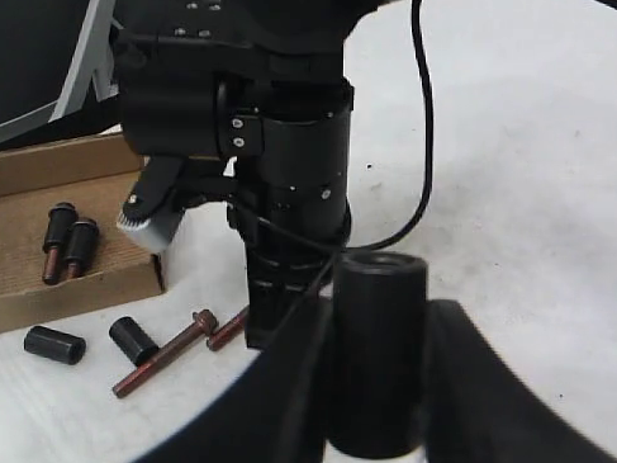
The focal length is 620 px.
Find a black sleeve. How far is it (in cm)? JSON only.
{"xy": [375, 322], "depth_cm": 10.8}
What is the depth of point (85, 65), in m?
0.851
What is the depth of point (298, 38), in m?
0.273
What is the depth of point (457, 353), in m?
0.093
